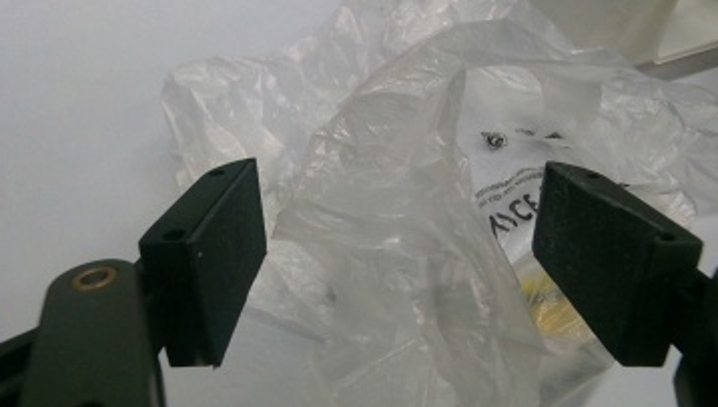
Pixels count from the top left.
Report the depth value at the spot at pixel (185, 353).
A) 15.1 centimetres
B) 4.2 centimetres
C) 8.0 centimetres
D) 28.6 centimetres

C)

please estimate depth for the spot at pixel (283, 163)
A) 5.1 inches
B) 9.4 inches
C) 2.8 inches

B)

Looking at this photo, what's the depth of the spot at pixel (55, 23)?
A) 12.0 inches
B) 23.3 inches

A)

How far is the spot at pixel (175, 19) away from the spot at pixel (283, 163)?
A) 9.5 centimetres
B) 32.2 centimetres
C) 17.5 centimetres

C)

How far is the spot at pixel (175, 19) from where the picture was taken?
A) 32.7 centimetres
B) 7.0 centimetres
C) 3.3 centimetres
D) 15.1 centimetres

A)

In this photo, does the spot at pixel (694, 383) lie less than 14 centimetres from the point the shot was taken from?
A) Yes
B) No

A)

